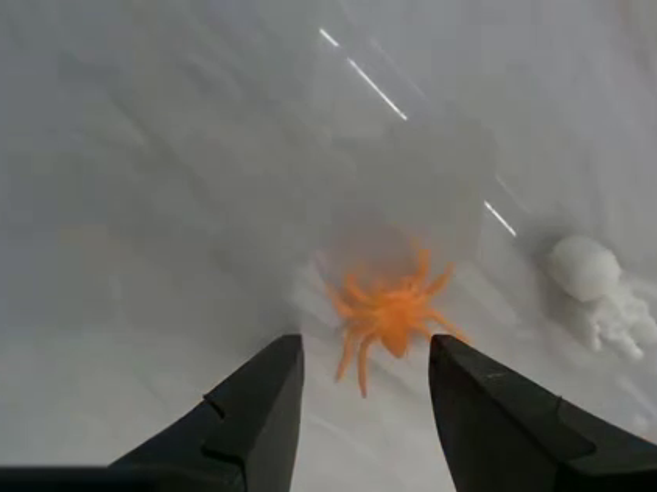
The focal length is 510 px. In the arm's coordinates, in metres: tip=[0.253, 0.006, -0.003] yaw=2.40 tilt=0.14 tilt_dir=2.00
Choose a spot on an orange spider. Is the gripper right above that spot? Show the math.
Orange spider: at (389, 316)
Spot straight below the gripper: (373, 351)
Gap right in the image ≈ 0.004 m
Gap up in the image ≈ 0.009 m
Image right, in the arm's axes = (cos(yaw), sin(yaw)) = (cos(2.40), sin(2.40)) = (-0.737, 0.675)
Image up, in the arm's axes = (-sin(yaw), cos(yaw)) = (-0.675, -0.737)
Move = gap right × image right + gap up × image up = 0.004 × (-0.737, 0.675) + 0.009 × (-0.675, -0.737) = (-0.009, -0.004) m
Target = tip + move = (0.253, 0.006) + (-0.009, -0.004) = (0.244, 0.002) m
Length of the move = √((-0.009)² + (-0.004)²) = 0.010 m
Lined up (within 0.02 m)? 0.010 < 0.02, so yes
